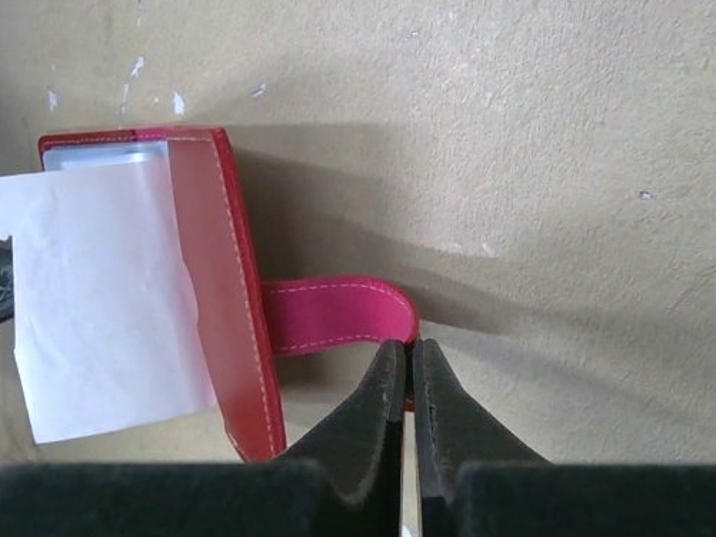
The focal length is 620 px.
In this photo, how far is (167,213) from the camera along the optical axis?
213 millimetres

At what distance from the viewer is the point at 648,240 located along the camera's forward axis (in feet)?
0.459

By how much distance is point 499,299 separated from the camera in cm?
16.6

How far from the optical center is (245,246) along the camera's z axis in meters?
0.165

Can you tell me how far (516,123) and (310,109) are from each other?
64 millimetres

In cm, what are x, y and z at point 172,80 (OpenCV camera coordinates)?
(-6.1, -6.2, 21.5)

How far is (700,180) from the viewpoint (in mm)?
130

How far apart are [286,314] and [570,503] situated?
5.79 inches

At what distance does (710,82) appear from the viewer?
125 millimetres

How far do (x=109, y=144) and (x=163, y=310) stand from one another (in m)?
0.062

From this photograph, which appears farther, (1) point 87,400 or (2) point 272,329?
(1) point 87,400

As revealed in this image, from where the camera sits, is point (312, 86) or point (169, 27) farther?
point (169, 27)

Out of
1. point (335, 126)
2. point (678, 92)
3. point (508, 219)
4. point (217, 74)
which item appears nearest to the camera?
point (678, 92)

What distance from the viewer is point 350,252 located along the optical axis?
19.1cm

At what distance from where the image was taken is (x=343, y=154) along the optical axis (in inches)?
7.20

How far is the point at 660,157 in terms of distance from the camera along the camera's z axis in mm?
134

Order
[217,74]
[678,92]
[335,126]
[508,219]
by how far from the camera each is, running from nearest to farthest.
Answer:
1. [678,92]
2. [508,219]
3. [335,126]
4. [217,74]

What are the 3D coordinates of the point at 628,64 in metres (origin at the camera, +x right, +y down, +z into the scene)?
(0.060, -0.045, 0.133)

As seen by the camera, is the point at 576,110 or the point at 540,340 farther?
the point at 540,340

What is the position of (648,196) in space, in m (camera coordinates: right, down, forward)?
(0.067, -0.017, 0.138)

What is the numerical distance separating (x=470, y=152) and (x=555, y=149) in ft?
0.073

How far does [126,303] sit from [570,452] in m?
0.146

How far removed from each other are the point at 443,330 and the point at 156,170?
11.0cm
